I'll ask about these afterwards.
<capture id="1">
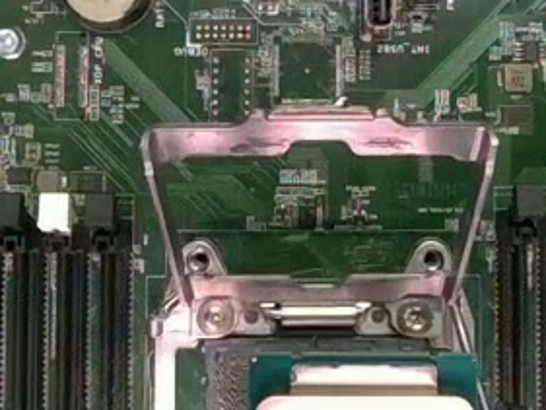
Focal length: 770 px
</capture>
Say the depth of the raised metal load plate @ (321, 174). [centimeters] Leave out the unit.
18.7

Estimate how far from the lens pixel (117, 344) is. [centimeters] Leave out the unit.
18.8

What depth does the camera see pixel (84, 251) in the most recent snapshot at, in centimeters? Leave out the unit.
18.6

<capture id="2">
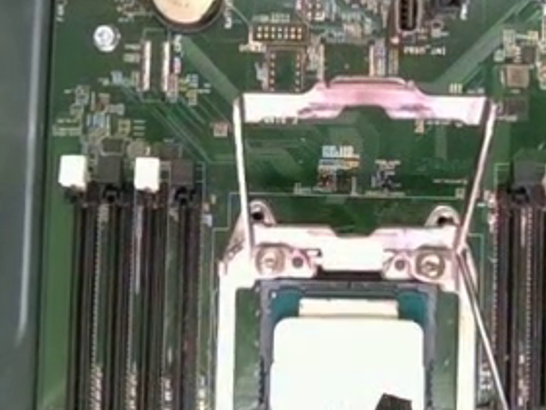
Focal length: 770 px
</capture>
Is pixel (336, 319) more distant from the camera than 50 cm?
No.

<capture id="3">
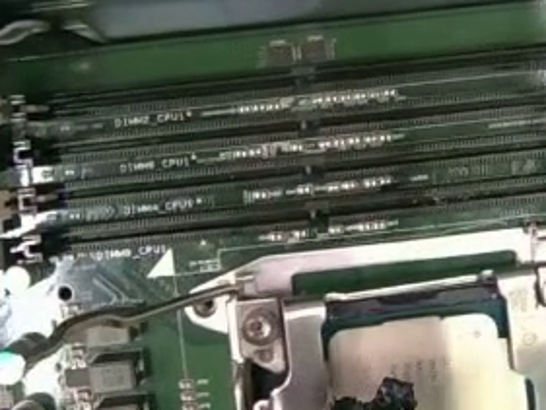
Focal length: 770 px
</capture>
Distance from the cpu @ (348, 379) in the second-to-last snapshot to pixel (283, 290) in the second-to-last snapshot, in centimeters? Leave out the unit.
3.2

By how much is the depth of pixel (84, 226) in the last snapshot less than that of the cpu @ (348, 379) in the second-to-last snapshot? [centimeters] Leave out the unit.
4.3

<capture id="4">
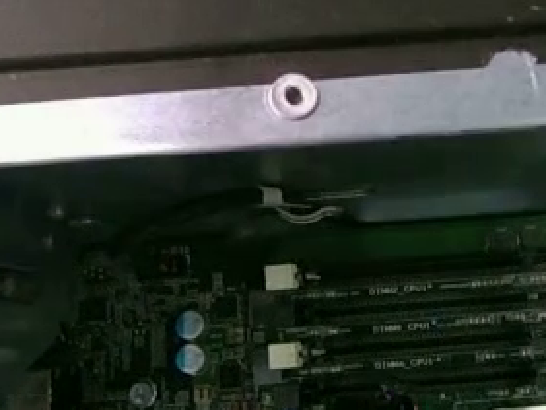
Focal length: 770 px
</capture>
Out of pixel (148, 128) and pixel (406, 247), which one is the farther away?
pixel (406, 247)

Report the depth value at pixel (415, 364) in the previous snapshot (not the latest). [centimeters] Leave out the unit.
17.7

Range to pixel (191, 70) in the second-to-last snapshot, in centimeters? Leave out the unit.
18.0

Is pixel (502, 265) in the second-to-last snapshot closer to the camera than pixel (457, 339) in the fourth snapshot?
Yes.

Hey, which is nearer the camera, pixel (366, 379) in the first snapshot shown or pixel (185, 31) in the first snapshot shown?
pixel (366, 379) in the first snapshot shown

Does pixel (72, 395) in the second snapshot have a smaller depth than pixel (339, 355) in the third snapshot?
No.

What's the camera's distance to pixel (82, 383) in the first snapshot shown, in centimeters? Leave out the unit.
18.8

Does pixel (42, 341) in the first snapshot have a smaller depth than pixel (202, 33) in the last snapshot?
No.

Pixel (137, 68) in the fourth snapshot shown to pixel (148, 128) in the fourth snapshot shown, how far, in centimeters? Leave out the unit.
0.7

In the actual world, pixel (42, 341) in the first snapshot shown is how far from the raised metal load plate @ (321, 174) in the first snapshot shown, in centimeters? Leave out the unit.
7.7

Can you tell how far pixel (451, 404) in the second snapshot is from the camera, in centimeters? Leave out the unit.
23.1

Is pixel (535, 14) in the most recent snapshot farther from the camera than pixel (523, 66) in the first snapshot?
No.

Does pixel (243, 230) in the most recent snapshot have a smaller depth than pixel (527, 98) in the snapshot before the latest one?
No.

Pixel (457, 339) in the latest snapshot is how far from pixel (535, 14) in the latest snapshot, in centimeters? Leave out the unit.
15.6

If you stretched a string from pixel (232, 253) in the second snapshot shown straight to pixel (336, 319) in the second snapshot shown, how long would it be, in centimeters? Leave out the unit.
3.6

